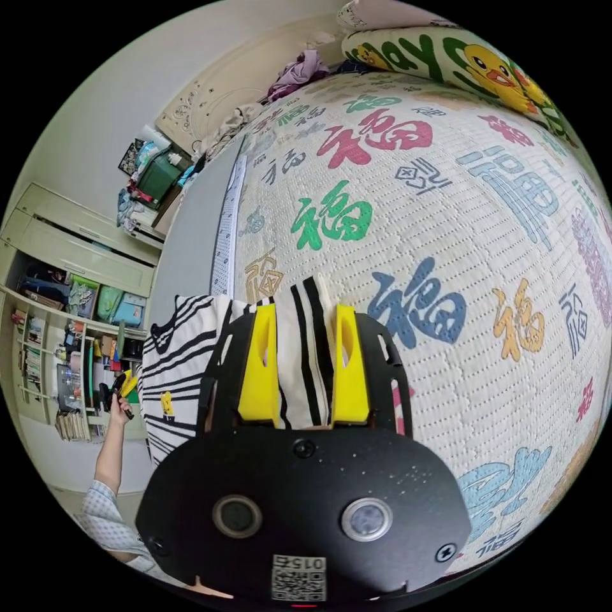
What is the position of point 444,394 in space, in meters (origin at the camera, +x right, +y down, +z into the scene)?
(0.110, 0.067, 0.110)

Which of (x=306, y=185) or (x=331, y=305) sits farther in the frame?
(x=306, y=185)

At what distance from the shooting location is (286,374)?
178 millimetres

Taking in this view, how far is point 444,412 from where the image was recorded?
0.348 ft

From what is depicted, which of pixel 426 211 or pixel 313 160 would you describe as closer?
pixel 426 211

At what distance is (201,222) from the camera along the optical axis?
1.355 ft

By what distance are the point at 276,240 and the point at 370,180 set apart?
0.15m

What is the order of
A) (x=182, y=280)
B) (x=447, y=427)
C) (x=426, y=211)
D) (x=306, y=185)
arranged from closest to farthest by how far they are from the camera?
1. (x=447, y=427)
2. (x=426, y=211)
3. (x=306, y=185)
4. (x=182, y=280)

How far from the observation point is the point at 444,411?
10.6 centimetres

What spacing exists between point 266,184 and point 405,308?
1.129ft

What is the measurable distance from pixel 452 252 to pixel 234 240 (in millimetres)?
328

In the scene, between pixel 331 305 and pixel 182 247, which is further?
pixel 182 247

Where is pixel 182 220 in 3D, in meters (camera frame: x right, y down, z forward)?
(-0.496, -0.356, 0.558)

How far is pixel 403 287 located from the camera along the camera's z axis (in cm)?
14.6

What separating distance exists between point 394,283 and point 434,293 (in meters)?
0.04

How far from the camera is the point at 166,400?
0.30 meters

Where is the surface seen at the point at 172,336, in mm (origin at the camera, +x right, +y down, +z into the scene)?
(-290, 55, 321)

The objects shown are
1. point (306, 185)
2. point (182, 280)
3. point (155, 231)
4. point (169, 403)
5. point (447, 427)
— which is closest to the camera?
point (447, 427)

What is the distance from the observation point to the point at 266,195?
0.29 m

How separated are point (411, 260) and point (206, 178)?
86.5cm

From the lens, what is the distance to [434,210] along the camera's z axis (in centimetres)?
14.2

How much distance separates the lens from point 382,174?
180mm

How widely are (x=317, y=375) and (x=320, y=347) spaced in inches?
1.09
